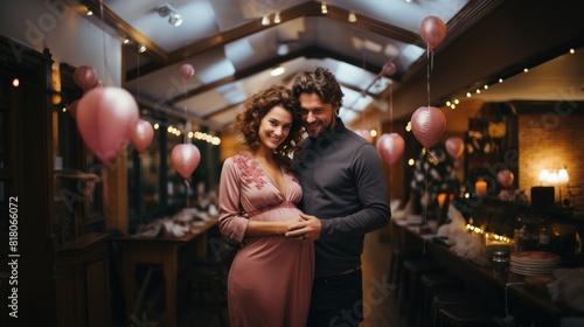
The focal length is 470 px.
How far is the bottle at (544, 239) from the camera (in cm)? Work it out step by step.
Edges: (544, 227), (544, 250)
True size ≈ 17.5 cm
Apparent size = 250 − 227 = 23 px
Distance = focal length × true size / apparent size = 470 × 17.5 / 23 = 357.6 cm
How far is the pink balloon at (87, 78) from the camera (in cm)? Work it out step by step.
Edges: (85, 65), (85, 91)
True size ≈ 21.0 cm
Apparent size = 91 − 65 = 26 px
Distance = focal length × true size / apparent size = 470 × 21.0 / 26 = 379.6 cm
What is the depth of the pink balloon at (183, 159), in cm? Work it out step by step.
Edges: (185, 143), (185, 179)
True size ≈ 33.8 cm
Apparent size = 179 − 143 = 36 px
Distance = focal length × true size / apparent size = 470 × 33.8 / 36 = 441.3 cm
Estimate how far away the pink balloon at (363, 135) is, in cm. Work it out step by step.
Edges: (355, 130), (372, 142)
True size ≈ 31.0 cm
Apparent size = √((372 − 355)² + (142 − 130)²) = 21 px
Distance = focal length × true size / apparent size = 470 × 31.0 / 21 = 693.8 cm
